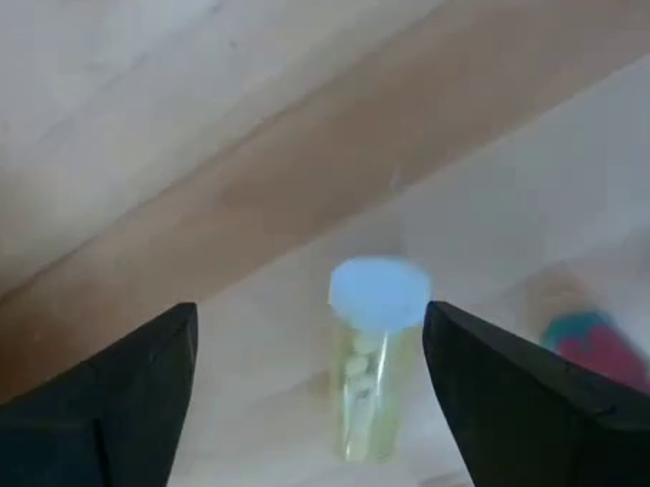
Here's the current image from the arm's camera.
What distance separates the yellowish bottle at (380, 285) from the camera, in mm? Number only. Answer: 134
How much lateral travel brings the tool tip in line with the yellowish bottle, in mm? Number only. Positive means right. Answer: +21
